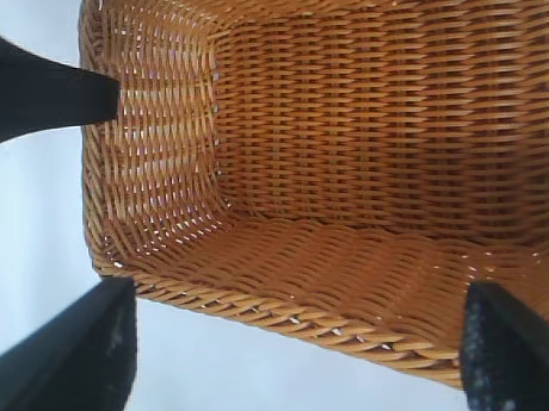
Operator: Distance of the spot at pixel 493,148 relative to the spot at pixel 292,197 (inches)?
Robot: 4.9 inches.
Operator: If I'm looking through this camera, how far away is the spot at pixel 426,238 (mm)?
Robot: 300 millimeters.
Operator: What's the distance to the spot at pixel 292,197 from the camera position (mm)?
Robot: 359 millimeters.
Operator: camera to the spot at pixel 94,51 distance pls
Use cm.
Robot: 34.8 centimeters.
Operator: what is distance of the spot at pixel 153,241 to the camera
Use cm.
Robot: 36.9 centimeters.
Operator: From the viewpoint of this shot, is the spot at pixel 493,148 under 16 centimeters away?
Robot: No.
